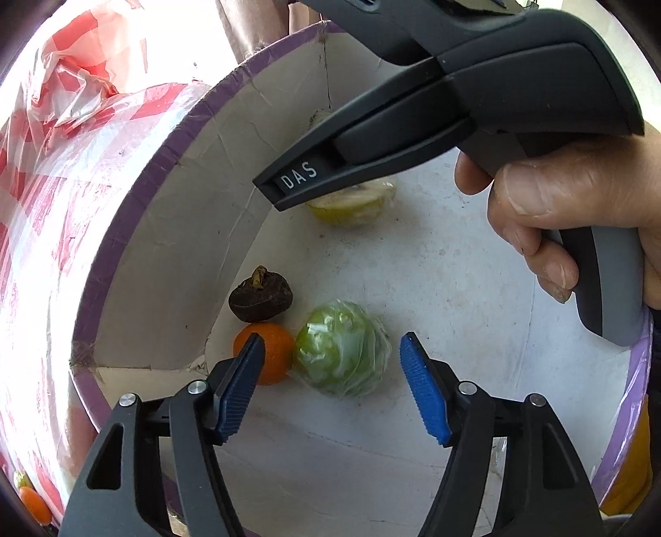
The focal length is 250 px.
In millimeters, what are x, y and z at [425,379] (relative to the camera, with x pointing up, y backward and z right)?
(-38, -81, 34)

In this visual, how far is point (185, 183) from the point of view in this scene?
11.4cm

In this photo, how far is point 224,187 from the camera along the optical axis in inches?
5.75

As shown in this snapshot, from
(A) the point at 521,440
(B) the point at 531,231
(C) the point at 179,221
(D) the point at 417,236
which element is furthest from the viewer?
(D) the point at 417,236

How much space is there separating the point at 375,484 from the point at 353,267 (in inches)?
5.99

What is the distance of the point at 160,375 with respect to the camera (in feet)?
0.390

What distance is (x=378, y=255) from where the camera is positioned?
18.6 centimetres

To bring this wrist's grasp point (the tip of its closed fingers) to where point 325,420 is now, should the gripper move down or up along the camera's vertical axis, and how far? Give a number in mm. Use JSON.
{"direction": "down", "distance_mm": 63}

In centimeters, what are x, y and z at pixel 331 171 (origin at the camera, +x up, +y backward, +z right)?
(3.1, -7.2, 0.0)

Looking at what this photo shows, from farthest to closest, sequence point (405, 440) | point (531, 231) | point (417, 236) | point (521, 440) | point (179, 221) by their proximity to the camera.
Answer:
point (417, 236) → point (405, 440) → point (179, 221) → point (531, 231) → point (521, 440)

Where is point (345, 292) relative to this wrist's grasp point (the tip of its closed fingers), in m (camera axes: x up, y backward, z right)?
(0.022, -0.048, 0.010)

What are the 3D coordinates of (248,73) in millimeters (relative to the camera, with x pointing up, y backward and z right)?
(129, -119, -54)

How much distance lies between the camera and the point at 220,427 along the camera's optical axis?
61 millimetres

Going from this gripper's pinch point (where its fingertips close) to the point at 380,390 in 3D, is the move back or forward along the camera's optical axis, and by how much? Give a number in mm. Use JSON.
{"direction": "forward", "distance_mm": 24}

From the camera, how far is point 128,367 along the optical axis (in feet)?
0.314

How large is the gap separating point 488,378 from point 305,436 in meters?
0.135

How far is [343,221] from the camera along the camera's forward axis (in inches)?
6.81

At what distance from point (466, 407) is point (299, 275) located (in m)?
0.145

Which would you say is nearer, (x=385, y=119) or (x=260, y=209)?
(x=385, y=119)

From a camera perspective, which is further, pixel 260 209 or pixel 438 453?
pixel 260 209

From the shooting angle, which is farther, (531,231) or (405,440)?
(405,440)

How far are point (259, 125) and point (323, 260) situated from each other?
0.110 meters

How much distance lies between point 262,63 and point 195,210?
111 mm

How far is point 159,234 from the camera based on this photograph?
0.107 m

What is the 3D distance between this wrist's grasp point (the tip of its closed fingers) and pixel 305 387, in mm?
53

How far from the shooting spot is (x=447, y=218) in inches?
7.56

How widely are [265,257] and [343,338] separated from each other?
0.095 metres
